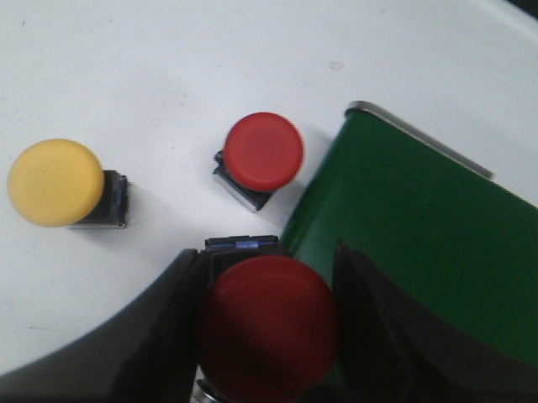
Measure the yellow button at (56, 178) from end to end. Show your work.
Physical size ≈ 3.8 cm
Opposite edges: (56, 139), (56, 226)
Size in pixels = 226 - 139 = 87 px
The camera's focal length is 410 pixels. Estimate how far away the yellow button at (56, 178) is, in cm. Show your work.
Depth = focal length * physical size / size in pixels = 410 * 3.8 / 87 = 17.9 cm
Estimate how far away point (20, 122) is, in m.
0.25
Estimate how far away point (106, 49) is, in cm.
26.9
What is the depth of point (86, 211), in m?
0.18
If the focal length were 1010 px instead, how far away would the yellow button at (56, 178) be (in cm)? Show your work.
Depth = focal length * physical size / size in pixels = 1010 * 3.8 / 87 = 44.1 cm
